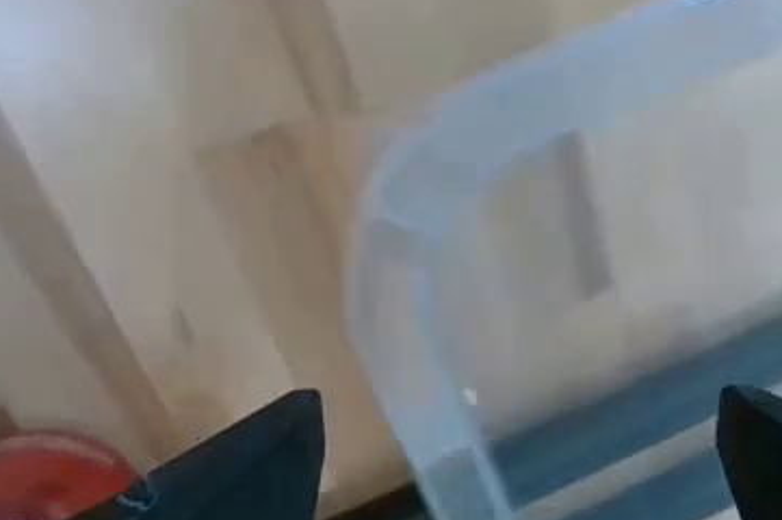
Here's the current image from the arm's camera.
Relative to the gripper's fingertips, the can at (46, 473) is positioned 5.5in to the left, 2.6in down and 3.3in forward.
